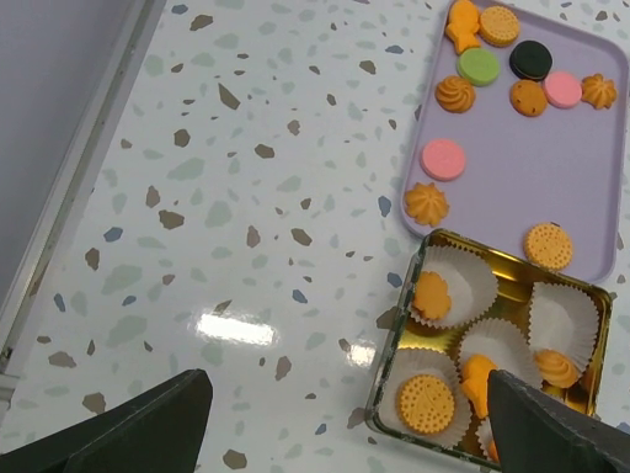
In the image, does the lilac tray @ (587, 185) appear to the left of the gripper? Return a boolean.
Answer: false
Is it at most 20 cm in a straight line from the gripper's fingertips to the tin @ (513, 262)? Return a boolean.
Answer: false
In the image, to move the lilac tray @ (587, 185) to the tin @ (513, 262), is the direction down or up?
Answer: down
